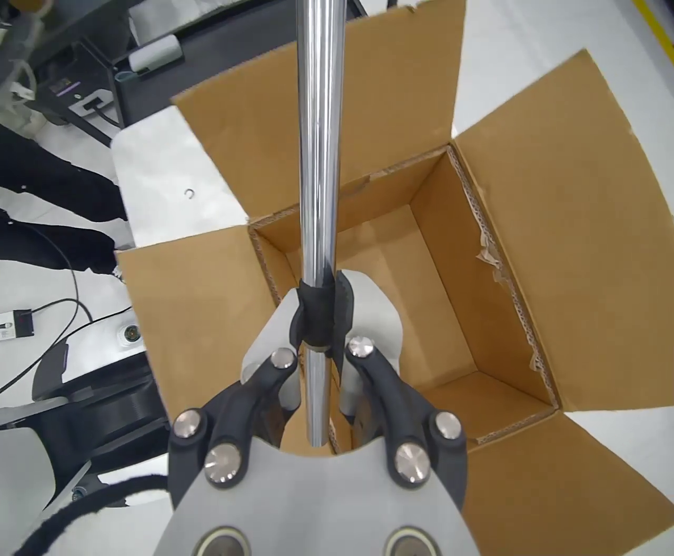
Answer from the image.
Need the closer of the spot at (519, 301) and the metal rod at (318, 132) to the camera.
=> the metal rod at (318, 132)
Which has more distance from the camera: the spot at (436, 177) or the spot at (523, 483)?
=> the spot at (436, 177)
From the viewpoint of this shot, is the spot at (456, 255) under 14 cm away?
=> no
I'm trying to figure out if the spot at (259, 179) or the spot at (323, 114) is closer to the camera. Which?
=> the spot at (323, 114)
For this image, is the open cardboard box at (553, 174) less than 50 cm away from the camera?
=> yes
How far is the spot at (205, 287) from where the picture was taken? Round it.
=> 23 cm
